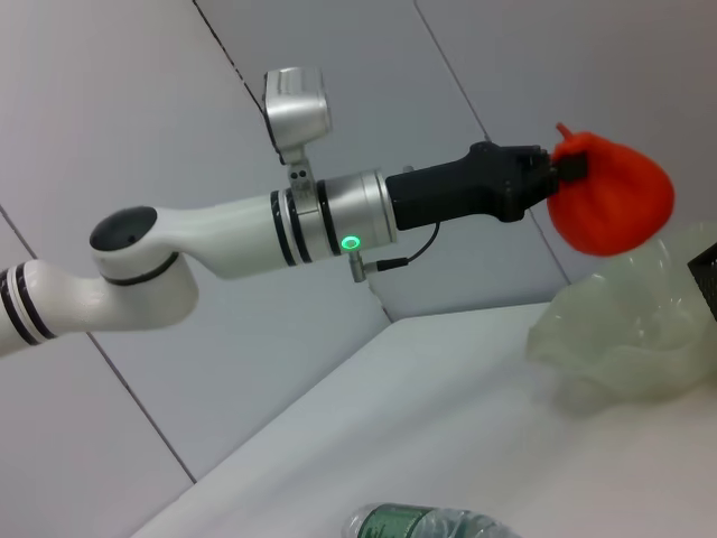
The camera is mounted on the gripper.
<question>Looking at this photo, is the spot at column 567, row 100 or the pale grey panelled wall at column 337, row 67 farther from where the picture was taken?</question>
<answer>The pale grey panelled wall at column 337, row 67, by depth.</answer>
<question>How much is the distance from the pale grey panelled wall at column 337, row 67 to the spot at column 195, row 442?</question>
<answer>My estimate is 546 mm.</answer>
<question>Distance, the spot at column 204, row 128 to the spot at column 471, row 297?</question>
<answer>Close to 463 mm.</answer>
